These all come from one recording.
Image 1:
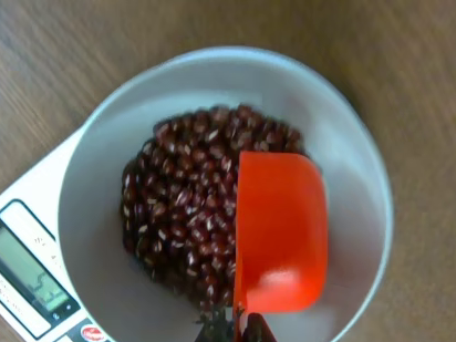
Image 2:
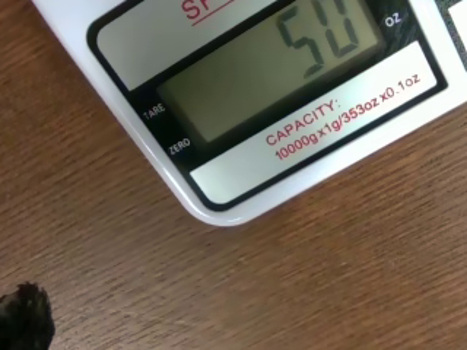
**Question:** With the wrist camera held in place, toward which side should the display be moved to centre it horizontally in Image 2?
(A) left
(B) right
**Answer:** (A) left

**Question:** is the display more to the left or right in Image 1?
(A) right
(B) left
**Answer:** (B) left

